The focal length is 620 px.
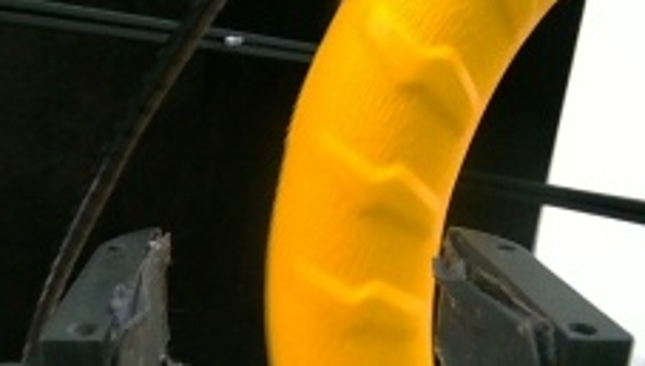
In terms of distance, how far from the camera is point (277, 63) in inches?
50.76

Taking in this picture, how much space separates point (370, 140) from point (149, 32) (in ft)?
3.326

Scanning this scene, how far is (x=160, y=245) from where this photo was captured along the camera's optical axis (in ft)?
0.312

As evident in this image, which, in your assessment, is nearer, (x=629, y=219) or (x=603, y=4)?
(x=629, y=219)

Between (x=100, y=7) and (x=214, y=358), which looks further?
(x=214, y=358)

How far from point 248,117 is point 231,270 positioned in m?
0.331

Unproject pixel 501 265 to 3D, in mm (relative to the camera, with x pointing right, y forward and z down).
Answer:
(25, 91, 12)

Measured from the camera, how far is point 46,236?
1.056 meters

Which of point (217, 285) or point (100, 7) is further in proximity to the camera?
point (217, 285)

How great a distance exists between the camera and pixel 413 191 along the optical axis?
0.075 metres

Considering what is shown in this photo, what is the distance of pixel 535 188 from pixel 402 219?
1.261 metres

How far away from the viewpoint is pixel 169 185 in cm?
118.3

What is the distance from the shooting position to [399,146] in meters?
0.075

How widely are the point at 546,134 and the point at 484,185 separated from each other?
0.206 metres

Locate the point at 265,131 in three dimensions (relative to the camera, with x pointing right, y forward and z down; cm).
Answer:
(-12.3, 131.0, -10.5)

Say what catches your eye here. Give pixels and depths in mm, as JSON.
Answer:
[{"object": "tyre", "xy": [376, 273], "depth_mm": 74}]

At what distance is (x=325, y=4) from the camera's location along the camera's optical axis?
53.34 inches

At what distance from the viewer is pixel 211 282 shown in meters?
1.294
